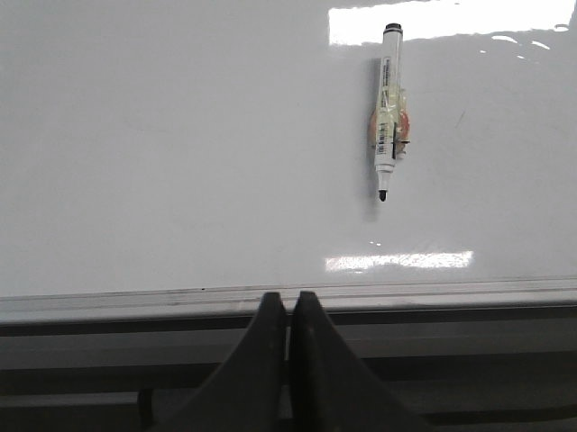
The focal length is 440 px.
What's the range from the camera to the spot at pixel 338,211? roughly 13.3 in
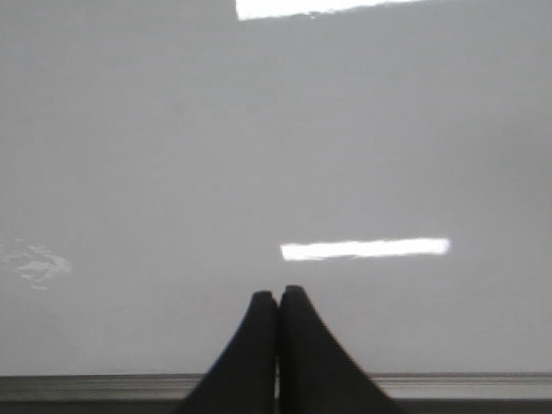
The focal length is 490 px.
What's the range from the camera to the spot at pixel 252,341? roughly 3.5 in
